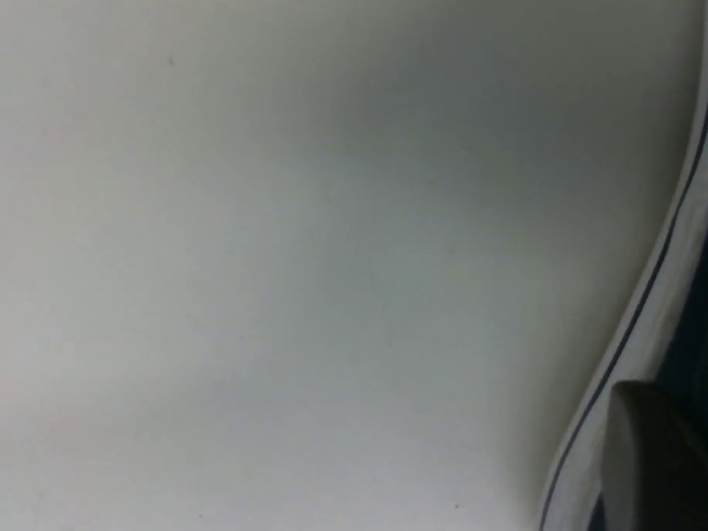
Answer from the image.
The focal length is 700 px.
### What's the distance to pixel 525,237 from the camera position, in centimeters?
17.1 cm

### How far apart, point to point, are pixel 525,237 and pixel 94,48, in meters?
0.112 m

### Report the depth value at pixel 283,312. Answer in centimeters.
17.4 cm

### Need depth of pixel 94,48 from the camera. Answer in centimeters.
17.0 cm

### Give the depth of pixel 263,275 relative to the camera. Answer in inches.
6.8 in

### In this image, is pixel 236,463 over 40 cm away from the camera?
nope

